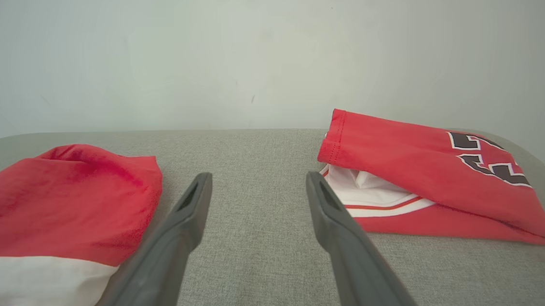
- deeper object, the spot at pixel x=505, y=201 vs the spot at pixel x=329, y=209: the spot at pixel x=505, y=201
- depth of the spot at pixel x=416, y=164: 22.6 cm
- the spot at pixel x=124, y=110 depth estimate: 55.8 cm
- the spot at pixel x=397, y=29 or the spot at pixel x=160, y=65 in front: the spot at pixel x=397, y=29
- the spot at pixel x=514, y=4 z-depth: 36.3 cm
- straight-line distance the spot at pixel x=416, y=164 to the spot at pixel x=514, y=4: 38.3 cm
